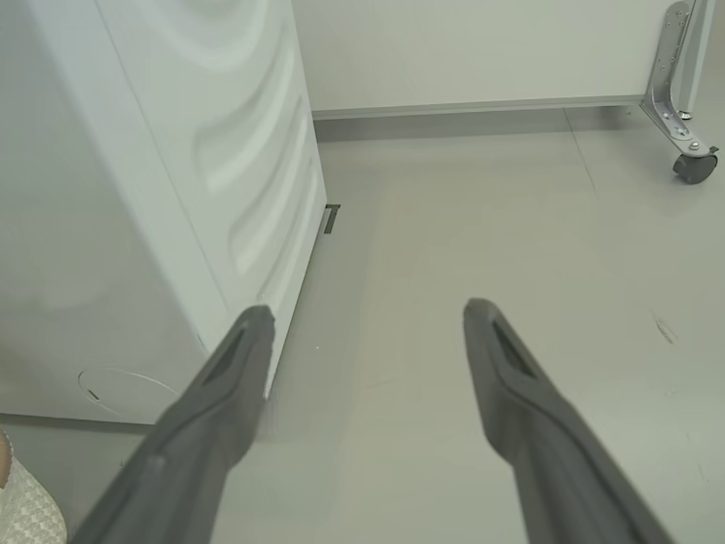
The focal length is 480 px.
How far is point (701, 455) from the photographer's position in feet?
1.527

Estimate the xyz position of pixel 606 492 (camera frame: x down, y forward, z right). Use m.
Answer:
(0.031, 0.066, 0.034)

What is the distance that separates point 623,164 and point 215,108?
737 mm

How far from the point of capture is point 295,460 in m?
0.511

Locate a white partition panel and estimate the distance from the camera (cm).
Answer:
[488, 4], 79.7 cm

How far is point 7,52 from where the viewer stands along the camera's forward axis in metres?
0.241

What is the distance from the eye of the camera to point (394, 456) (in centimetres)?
50.1

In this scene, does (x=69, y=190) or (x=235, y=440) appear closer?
(x=235, y=440)

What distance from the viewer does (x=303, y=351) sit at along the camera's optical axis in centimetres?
61.4

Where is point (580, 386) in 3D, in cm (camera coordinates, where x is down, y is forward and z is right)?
(13.1, 53.7, 24.9)

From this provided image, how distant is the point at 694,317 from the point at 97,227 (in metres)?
0.656

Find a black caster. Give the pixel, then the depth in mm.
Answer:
(695, 166), 761 mm

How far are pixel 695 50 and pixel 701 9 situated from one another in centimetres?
7.3

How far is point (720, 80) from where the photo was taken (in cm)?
102.6

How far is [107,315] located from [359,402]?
0.282 metres

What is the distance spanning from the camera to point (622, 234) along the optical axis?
712 mm

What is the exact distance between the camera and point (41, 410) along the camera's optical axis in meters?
0.545

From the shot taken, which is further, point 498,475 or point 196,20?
point 498,475

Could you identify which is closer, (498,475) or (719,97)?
(498,475)
